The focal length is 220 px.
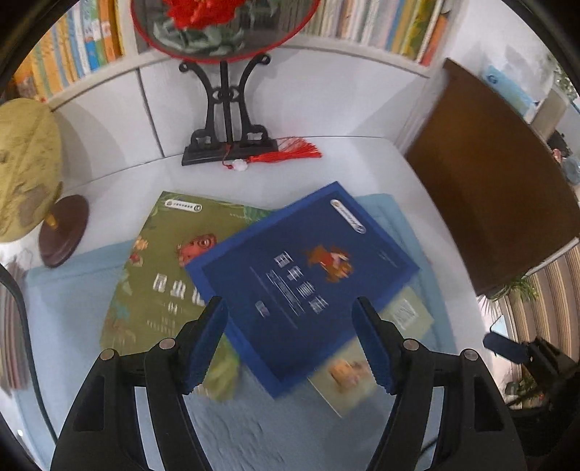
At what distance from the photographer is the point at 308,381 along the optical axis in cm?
19.0

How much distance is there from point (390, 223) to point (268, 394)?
26.3cm

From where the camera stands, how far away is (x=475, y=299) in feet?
0.847

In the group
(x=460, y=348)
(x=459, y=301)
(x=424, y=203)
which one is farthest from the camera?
(x=424, y=203)

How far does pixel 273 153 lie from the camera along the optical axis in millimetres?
329

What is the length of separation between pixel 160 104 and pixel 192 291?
0.862 ft

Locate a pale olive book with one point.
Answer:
[362,362]

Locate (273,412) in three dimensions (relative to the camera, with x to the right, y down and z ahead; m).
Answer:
(-0.014, 0.167, 0.171)

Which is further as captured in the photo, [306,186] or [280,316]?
[306,186]

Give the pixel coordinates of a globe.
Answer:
(25,170)

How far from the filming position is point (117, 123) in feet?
0.742

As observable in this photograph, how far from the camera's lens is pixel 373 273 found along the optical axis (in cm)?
23.8

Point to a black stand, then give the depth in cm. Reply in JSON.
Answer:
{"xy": [227, 120], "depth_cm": 27.4}

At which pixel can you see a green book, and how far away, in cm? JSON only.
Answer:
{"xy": [156, 275], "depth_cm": 21.7}

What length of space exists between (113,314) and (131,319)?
0.028 metres

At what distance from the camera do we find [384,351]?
0.071m

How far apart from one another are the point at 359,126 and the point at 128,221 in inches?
16.77

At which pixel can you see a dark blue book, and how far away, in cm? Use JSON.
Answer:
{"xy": [300, 279], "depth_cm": 22.6}

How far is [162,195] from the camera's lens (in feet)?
0.880

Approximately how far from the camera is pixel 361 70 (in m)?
0.261

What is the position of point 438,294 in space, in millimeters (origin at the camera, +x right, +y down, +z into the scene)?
(204, 71, 246)

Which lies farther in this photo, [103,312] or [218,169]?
[218,169]
